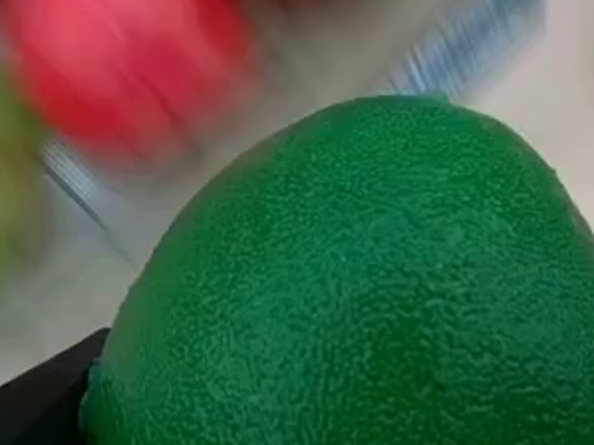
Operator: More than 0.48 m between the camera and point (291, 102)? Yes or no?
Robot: No.
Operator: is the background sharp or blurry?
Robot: blurry, looks like motion blur
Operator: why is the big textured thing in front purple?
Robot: it's not purple, it's green
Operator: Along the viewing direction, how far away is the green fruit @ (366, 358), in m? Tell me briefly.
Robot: It's roughly 0.065 m from the lens.
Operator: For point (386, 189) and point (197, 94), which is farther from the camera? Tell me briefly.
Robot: My answer is point (197, 94).
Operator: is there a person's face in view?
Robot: no, no face in view
